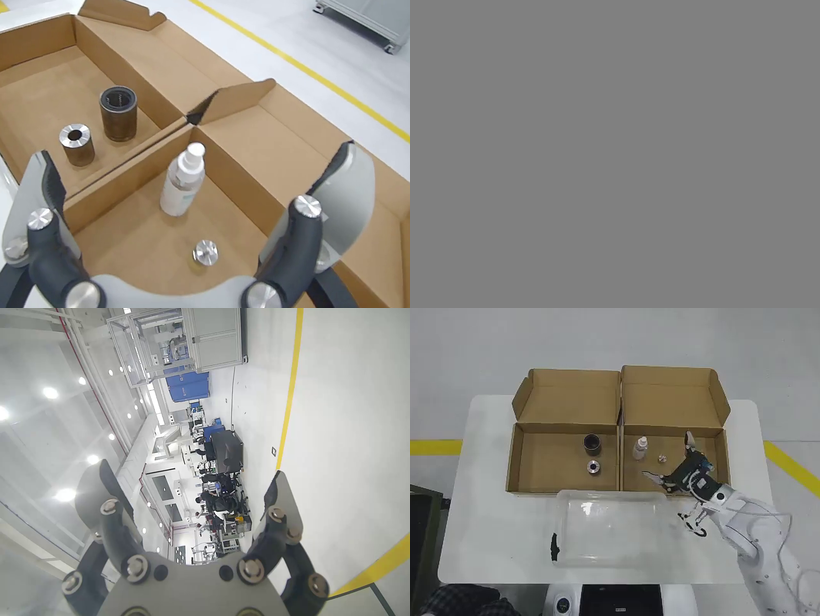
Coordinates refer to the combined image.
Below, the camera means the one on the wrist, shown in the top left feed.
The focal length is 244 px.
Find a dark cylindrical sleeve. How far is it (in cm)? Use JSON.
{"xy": [117, 112], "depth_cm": 32.3}
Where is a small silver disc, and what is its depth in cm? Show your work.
Position in the image: (206, 254)
Edges: (192, 253), (217, 253)
Span in the image = 217 - 192 = 25 px
Real span ~ 2.7 cm
Distance = focal length * real span / span in the image = 244 * 2.7 / 25 = 26.4 cm
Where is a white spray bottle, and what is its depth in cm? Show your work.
Position in the image: (182, 184)
Edges: (167, 171), (200, 186)
Span in the image = sqrt((200 - 167)**2 + (186 - 171)**2) = 36 px
Real span ~ 3.9 cm
Distance = focal length * real span / span in the image = 244 * 3.9 / 36 = 26.4 cm
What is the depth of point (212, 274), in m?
0.288
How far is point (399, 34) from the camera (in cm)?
210.2
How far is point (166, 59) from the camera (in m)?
0.486
